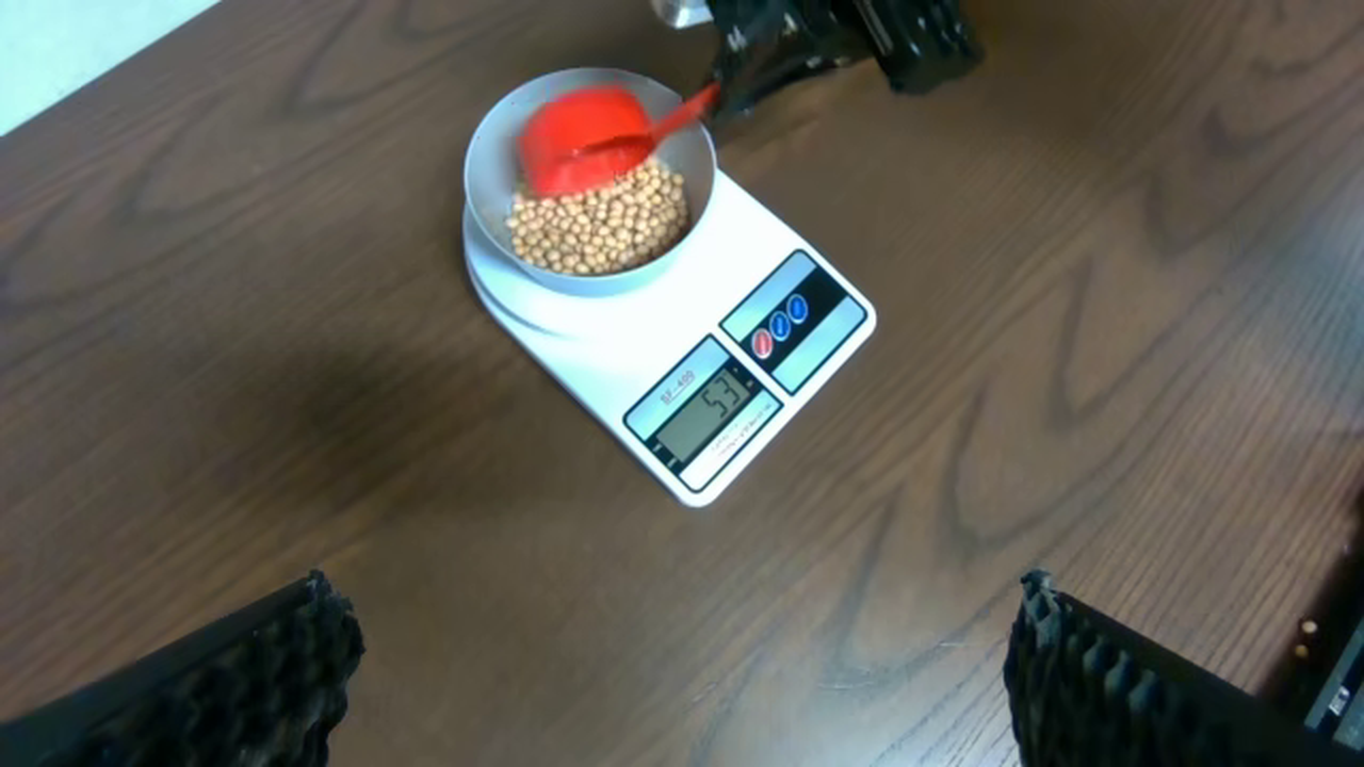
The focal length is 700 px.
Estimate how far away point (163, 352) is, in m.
0.38
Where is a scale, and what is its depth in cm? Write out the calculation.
Pixel: (693, 358)
Edges: (561, 384), (747, 194)
Size in the image = sqrt((747 - 561)**2 + (384 - 194)**2) = 266 px
Real size ~ 15.2 cm
Depth = focal length * real size / size in the image = 700 * 15.2 / 266 = 40.0 cm
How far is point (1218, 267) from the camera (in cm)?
42.3
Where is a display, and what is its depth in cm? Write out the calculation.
Pixel: (721, 397)
Edges: (670, 449), (739, 380)
Size in the image = sqrt((739 - 670)**2 + (449 - 380)**2) = 98 px
Real size ~ 5.2 cm
Depth = focal length * real size / size in the image = 700 * 5.2 / 98 = 37.1 cm
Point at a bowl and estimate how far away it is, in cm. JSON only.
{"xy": [685, 152], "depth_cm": 35.5}
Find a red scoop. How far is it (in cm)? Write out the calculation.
Pixel: (589, 137)
Edges: (520, 158), (710, 104)
Size in the image = sqrt((710 - 520)**2 + (158 - 104)**2) = 198 px
Real size ~ 8.8 cm
Depth = focal length * real size / size in the image = 700 * 8.8 / 198 = 31.1 cm
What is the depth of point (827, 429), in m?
0.38
